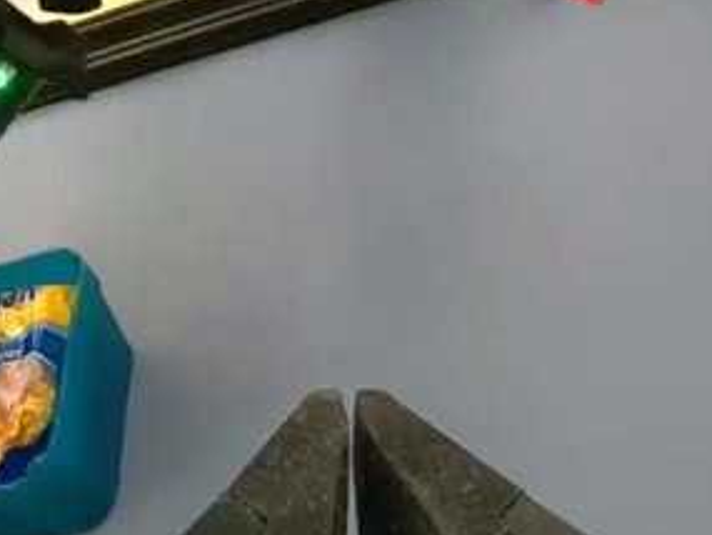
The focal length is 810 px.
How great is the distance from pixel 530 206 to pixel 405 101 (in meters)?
0.114

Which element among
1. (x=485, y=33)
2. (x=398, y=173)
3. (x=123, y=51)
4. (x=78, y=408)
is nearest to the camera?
(x=78, y=408)

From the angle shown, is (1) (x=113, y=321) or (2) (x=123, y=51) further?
(2) (x=123, y=51)

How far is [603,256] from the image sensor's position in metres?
0.380

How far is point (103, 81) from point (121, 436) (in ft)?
0.992

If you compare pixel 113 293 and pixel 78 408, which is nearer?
pixel 78 408

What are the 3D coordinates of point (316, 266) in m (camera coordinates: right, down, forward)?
(-0.022, -0.001, 0.420)

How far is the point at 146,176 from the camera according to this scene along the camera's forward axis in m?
0.504

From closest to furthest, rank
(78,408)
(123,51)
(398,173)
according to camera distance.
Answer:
(78,408) < (398,173) < (123,51)

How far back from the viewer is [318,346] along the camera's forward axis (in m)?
0.389

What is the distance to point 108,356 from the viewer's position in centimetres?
37.9

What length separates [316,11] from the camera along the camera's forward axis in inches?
21.76

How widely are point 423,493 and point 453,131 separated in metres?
0.396

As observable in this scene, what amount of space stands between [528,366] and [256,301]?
14.2 centimetres

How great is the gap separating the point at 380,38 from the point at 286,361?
24.1 cm

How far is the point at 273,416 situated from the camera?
1.217 ft

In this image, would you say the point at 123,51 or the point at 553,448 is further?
the point at 123,51

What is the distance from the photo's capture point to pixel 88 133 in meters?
0.549

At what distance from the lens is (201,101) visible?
0.537 m

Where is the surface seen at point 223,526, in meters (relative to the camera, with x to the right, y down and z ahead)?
(-0.011, 0.022, 0.067)

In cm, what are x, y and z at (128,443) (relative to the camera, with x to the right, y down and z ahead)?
(-11.0, 8.5, 38.1)

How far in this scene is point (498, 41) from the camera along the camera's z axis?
1.617ft

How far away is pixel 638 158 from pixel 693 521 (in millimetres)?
182
